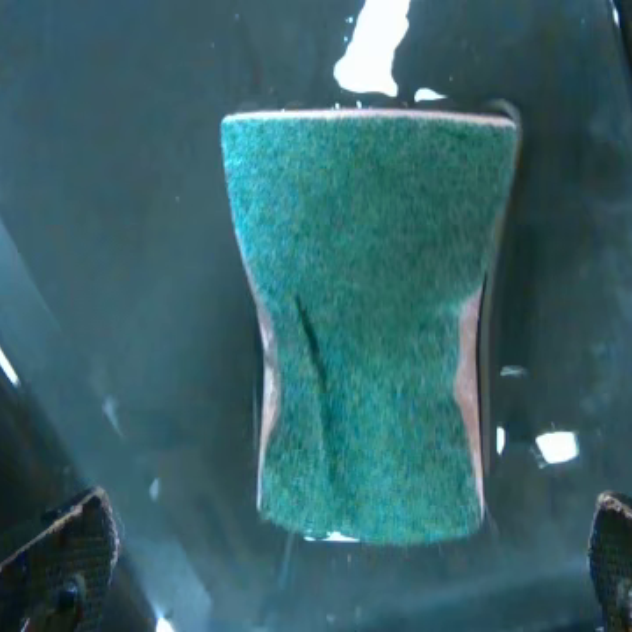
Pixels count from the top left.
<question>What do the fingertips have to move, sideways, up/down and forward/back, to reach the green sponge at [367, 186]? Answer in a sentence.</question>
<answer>Measured from the fingertips in the gripper frame, the green sponge lies 0.1 in to the right, 1.9 in up and 1.4 in forward.</answer>
